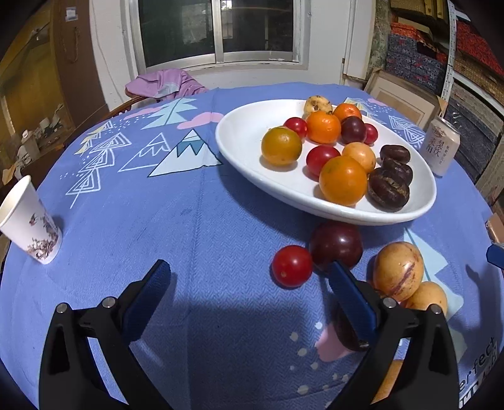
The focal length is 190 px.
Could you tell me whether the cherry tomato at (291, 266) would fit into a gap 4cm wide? Yep.
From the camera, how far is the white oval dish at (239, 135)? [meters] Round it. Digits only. 0.21
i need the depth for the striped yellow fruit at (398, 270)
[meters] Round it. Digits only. 0.09
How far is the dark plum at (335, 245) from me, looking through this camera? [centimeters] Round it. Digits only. 11
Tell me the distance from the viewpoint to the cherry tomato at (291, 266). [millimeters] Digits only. 109
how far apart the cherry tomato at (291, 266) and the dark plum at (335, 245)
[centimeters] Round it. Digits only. 3
